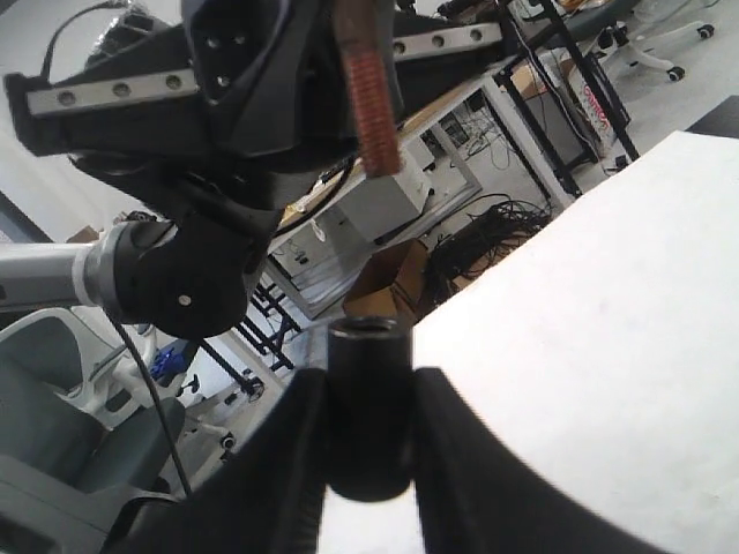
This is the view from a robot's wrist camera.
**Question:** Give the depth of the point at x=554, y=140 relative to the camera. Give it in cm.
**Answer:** 239.2 centimetres.

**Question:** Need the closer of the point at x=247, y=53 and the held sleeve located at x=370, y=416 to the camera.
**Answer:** The held sleeve located at x=370, y=416.

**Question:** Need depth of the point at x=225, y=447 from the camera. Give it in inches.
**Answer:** 95.3 inches.

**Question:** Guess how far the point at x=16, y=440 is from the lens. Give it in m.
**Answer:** 2.031 metres.

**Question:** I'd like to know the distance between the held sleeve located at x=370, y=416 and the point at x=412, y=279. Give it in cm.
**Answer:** 203.3 centimetres.

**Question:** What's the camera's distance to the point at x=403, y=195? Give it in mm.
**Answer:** 3092 millimetres.

